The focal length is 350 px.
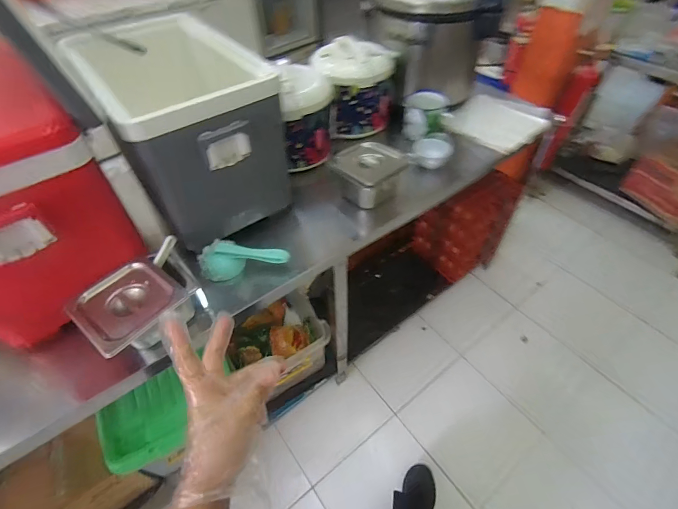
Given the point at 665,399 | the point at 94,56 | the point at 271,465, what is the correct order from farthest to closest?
1. the point at 665,399
2. the point at 271,465
3. the point at 94,56

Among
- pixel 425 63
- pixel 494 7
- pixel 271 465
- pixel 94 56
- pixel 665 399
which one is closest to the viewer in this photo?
pixel 94 56

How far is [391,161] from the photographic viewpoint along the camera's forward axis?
2.903 ft

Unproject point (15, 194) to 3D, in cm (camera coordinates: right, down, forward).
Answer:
(-46.1, -8.5, 50.3)

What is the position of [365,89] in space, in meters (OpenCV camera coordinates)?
(0.076, -0.472, 1.008)

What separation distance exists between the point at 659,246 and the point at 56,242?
245.7cm

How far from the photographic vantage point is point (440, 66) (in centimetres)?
112.8

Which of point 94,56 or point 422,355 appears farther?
point 422,355

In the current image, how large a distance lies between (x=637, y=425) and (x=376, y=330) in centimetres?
102.6

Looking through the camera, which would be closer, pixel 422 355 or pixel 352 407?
pixel 352 407

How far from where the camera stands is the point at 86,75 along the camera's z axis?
68.3 centimetres

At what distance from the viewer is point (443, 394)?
156.1cm

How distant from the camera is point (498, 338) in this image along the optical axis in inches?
60.31

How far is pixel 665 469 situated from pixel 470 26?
62.46 inches

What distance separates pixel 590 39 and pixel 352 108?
1.233 m

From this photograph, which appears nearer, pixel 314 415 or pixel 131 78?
pixel 131 78

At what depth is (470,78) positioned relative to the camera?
45.82 inches

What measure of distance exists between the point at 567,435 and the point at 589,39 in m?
1.616

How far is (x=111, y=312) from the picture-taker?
62.6 centimetres

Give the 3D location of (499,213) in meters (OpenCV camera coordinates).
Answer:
(0.629, -0.161, 1.384)

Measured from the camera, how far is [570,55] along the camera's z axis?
1.547 metres

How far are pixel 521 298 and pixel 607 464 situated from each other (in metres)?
0.734

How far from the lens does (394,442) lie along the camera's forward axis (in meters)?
1.374
